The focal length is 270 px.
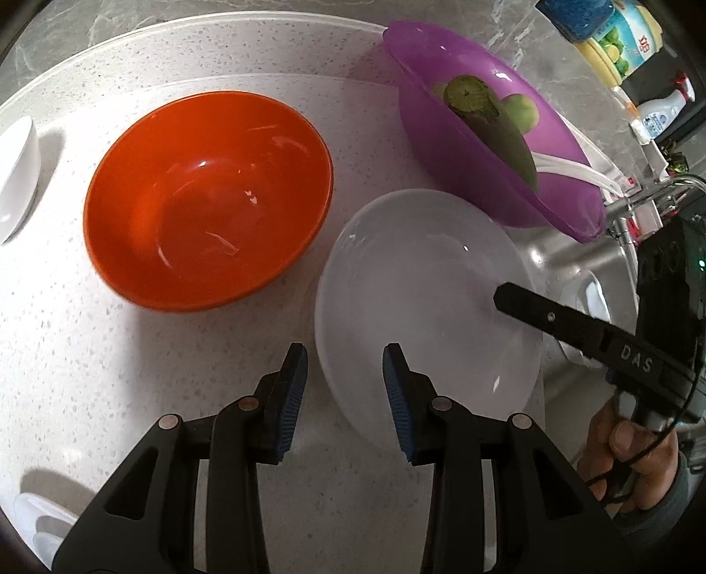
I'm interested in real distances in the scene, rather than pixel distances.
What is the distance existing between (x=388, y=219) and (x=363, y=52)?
0.141 metres

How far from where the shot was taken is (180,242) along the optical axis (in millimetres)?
112

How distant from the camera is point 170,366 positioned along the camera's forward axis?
0.098 metres

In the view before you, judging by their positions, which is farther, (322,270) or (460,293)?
(460,293)

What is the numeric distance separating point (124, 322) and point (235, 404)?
0.078 metres

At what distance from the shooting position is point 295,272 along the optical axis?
0.409 ft

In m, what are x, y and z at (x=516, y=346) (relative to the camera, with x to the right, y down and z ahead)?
(0.108, 0.040, 0.143)

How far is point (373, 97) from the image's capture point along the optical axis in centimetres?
17.5

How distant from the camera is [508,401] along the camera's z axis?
13.0 centimetres

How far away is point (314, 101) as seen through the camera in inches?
6.23

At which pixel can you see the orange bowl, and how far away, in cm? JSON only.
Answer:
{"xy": [207, 199], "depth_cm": 12.1}

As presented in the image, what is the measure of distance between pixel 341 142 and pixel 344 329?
11.3 centimetres

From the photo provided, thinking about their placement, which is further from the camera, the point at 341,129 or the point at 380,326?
the point at 341,129

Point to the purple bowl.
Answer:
(457, 160)

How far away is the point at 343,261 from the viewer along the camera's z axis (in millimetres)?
123

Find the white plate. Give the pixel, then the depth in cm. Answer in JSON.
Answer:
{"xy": [423, 309], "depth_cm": 14.0}

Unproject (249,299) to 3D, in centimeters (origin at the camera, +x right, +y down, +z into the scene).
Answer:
(-4.3, 0.7, 11.6)

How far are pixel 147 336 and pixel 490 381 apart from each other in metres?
0.184

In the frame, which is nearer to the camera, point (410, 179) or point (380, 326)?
point (380, 326)

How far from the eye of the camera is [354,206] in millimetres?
143
